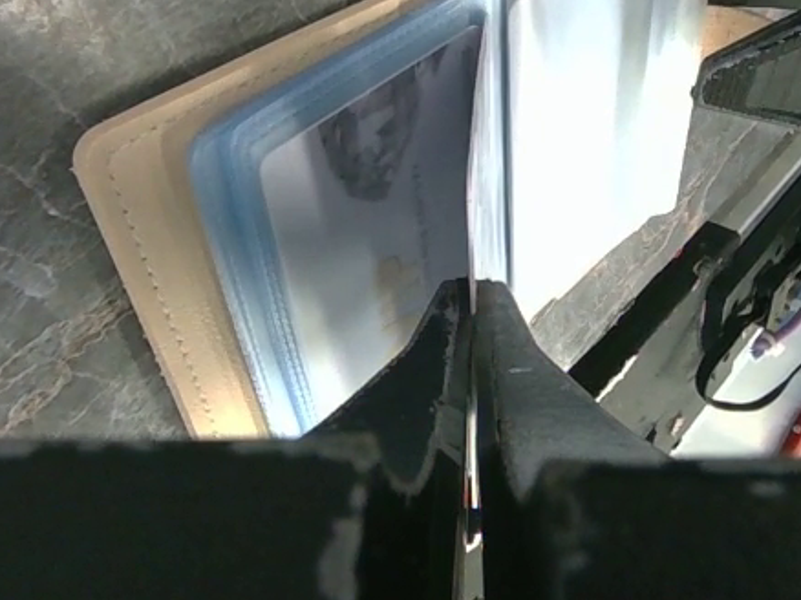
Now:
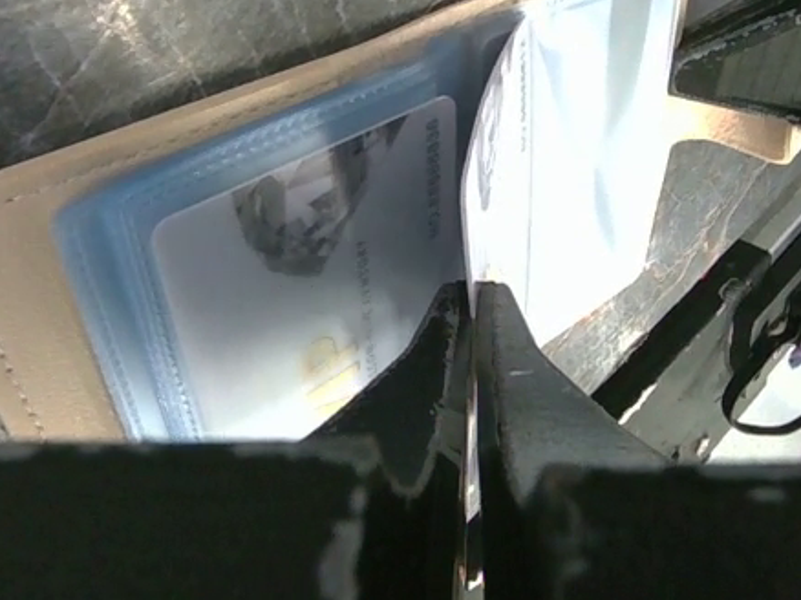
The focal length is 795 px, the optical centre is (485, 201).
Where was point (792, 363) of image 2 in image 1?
[754, 353]
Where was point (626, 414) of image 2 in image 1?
[609, 384]
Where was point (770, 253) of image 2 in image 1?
[739, 234]
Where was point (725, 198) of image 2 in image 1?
[704, 169]
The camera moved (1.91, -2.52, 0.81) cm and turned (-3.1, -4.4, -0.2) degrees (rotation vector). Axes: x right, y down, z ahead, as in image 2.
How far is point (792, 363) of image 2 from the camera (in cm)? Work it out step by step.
Same point in image 1: (754, 353)
Lens distortion: small
With the camera's turn undone = (754, 353) rotated by (3.1, 4.4, 0.2) degrees = (821, 314)
Shift in y = 314 - 363 = -49 px
Pixels from centre = 314 - 201 = 113 px
Depth = (focal length * move down - pixels from centre * move ahead) / shift = (795 * (-2.52) - 113 * 0.81) / (-49) = (-2003.4 - 91.53) / (-49) = -2094.93 / (-49) = 42.8 cm
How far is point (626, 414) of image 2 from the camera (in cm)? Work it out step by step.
Same point in image 1: (609, 384)
Lens distortion: small
With the camera's turn undone = (609, 384) rotated by (3.1, 4.4, 0.2) degrees = (670, 342)
Shift in y = 342 - 414 = -72 px
Pixels from centre = 342 - 201 = 141 px
Depth = (focal length * move down - pixels from centre * move ahead) / shift = (795 * (-2.52) - 141 * 0.81) / (-72) = (-2003.4 - 114.21) / (-72) = -2117.61 / (-72) = 29.4 cm
